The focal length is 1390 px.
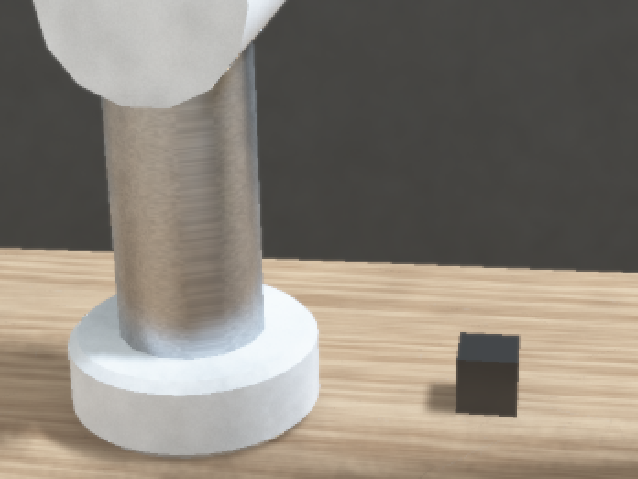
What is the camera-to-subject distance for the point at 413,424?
1.927 ft

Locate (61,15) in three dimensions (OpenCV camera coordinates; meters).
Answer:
(-0.095, -0.082, 0.507)

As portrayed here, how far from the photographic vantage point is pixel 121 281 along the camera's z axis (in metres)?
0.573

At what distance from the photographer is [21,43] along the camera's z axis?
1031mm

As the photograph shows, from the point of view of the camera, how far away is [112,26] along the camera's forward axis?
0.505 meters

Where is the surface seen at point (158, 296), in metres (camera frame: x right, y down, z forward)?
(-0.065, 0.023, 0.560)

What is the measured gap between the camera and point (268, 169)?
1.042 meters

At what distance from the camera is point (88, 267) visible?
744 mm

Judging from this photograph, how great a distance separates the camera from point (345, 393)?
24.11 inches

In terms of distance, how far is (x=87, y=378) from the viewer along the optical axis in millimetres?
569

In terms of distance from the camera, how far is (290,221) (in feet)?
3.462
